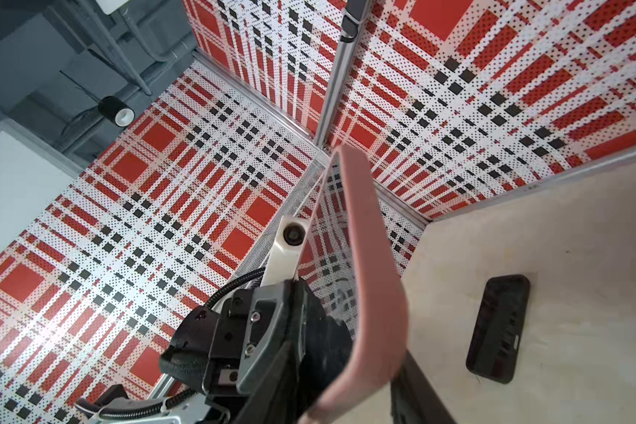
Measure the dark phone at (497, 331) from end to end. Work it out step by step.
Physical span ≈ 14.9 cm
Edges: (487, 378), (510, 275)
Apparent span = sqrt((510 - 487)^2 + (378 - 275)^2) = 106 px
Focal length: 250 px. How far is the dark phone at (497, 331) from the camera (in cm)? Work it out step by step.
Distance = focal length * physical span / apparent span = 250 * 14.9 / 106 = 35.1 cm
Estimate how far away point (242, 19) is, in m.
0.60
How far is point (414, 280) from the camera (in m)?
0.70
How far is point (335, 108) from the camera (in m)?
0.65
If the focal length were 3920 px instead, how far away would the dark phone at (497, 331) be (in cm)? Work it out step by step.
Distance = focal length * physical span / apparent span = 3920 * 14.9 / 106 = 551.0 cm
